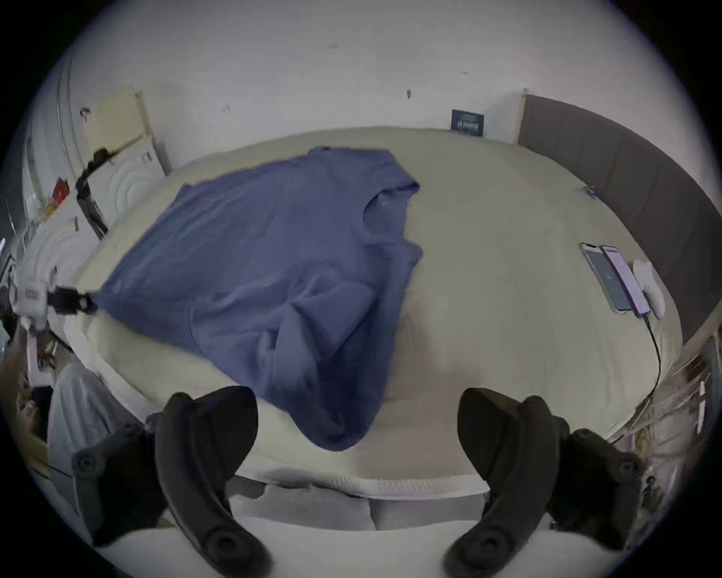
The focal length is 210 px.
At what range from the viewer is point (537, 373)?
0.144 meters

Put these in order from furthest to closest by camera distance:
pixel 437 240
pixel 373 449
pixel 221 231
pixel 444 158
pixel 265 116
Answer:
1. pixel 265 116
2. pixel 444 158
3. pixel 221 231
4. pixel 437 240
5. pixel 373 449

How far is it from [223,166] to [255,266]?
693 mm

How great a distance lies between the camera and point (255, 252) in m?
0.253

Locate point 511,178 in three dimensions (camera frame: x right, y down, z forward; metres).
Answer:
(0.357, -0.263, 0.379)

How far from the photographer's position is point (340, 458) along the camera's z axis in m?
0.124

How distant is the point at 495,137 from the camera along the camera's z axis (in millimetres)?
797

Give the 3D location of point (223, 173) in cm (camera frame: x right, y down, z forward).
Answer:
(-44.2, -37.2, 52.7)

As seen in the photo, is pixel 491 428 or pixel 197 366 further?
pixel 197 366

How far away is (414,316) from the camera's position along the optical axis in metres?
0.191

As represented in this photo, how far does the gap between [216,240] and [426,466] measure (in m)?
0.380

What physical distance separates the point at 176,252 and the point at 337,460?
1.257 ft

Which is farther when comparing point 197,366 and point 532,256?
point 532,256

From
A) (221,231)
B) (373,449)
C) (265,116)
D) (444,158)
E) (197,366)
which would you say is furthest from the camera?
(265,116)

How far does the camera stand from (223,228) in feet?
0.968

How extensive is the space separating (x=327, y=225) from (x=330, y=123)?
959 millimetres

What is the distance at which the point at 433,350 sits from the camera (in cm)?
17.1

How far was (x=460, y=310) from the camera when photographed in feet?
0.621

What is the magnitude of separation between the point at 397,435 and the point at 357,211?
265 mm

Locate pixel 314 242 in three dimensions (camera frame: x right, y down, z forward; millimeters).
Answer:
(-57, -58, 253)

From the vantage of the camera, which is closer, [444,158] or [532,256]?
[532,256]

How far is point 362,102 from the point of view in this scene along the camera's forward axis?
0.771 meters

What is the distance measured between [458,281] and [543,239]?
196mm
